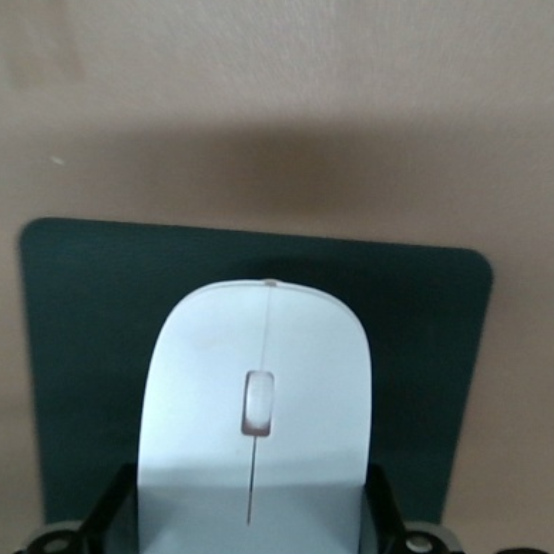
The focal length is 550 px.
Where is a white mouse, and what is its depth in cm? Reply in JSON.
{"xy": [254, 446], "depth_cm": 13.8}
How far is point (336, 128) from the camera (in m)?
0.173
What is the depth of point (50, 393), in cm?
20.4
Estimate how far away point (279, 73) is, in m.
0.168
